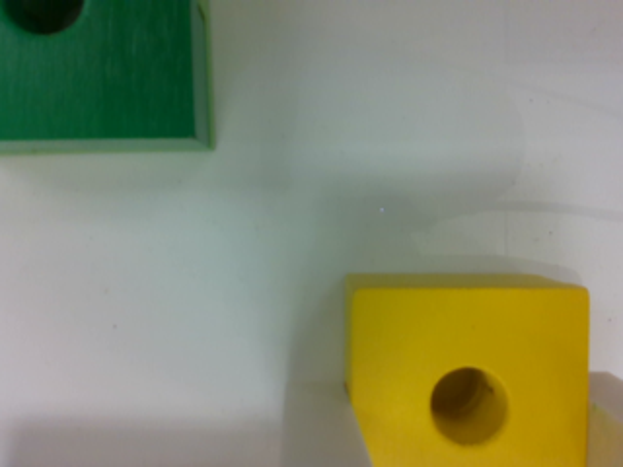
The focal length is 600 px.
Looking through the camera, the point at (26, 20) is about five inches away.
Looking through the camera, the point at (176, 222) is about six inches away.
Looking through the camera, the point at (211, 300) is about six inches away.
Looking through the camera, the point at (509, 59) is about six inches away.
Looking through the camera, the point at (577, 244) is about six inches away.
Looking through the camera, the point at (240, 113) is about six inches away.
